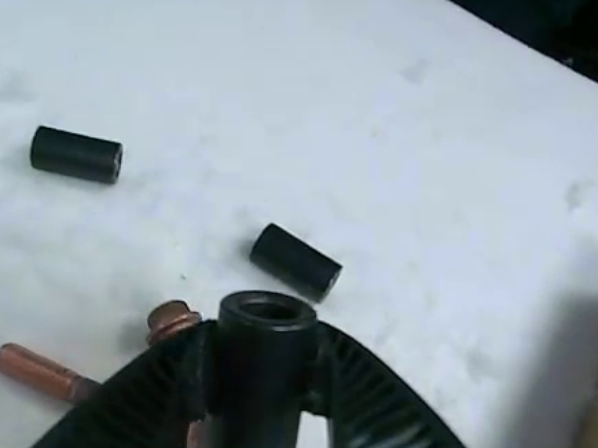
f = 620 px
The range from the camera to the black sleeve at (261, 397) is 11.7 cm.
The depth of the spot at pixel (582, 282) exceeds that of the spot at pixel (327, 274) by 5.6 cm.
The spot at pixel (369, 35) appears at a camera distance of 39.8 cm.
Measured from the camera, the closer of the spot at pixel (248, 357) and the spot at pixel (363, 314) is the spot at pixel (248, 357).
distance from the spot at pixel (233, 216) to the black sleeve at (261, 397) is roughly 15.2 cm
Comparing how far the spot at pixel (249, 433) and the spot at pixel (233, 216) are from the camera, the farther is the spot at pixel (233, 216).
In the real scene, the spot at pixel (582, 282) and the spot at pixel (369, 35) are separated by 20.1 cm, point to point.
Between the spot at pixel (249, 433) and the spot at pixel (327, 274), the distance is 11.9 cm.
